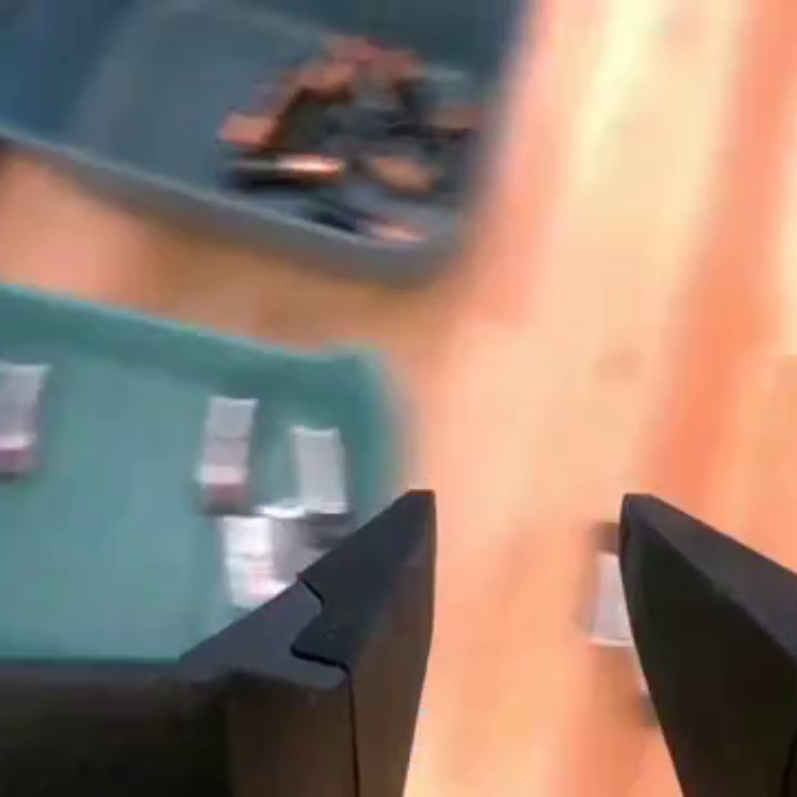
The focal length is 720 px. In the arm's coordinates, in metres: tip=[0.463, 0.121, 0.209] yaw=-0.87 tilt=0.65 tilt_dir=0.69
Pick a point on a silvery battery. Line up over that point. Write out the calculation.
Silvery battery: pixel (12, 379)
Where the gripper would land: (491, 594)
Offset right in the image ≈ -0.200 m
Offset up in the image ≈ 0.085 m
Image right, in the arm's axes = (cos(yaw), sin(yaw)) = (cos(-0.87), sin(-0.87)) = (0.645, -0.764)
Image up, in the arm's axes = (-sin(yaw), cos(yaw)) = (0.764, 0.645)
Move = offset right × image right + offset up × image up = -0.200 × (0.645, -0.764) + 0.085 × (0.764, 0.645) = (-0.064, 0.208) m
Target = tip + move = (0.463, 0.121) + (-0.064, 0.208) = (0.399, 0.329) m
Distance to move = √((-0.064)² + 0.208²) = 0.218 m
Lined up before the move (within 0.02 m)? 0.218 ≥ 0.02, so no
